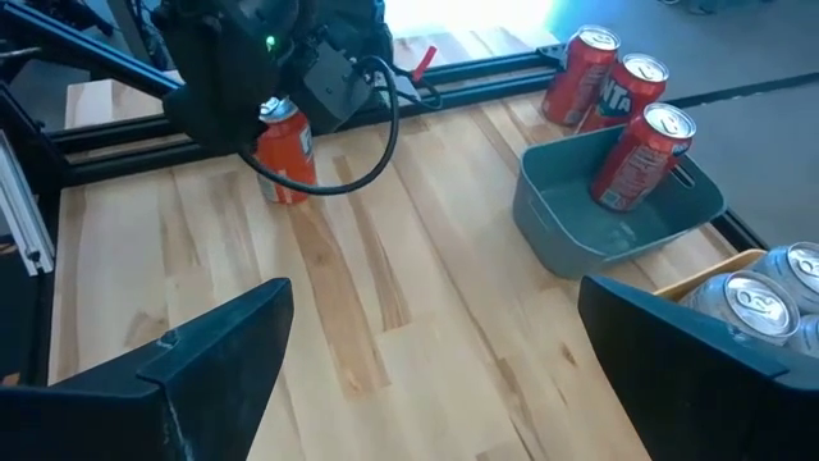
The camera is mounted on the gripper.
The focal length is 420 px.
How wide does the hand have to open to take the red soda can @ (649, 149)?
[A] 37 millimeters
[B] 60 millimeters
B
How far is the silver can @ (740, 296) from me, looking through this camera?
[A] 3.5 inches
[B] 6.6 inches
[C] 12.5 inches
C
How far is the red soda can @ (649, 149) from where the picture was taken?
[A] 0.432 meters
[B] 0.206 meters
A
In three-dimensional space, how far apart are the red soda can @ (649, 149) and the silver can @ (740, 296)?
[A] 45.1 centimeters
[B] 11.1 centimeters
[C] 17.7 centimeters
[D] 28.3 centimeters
C
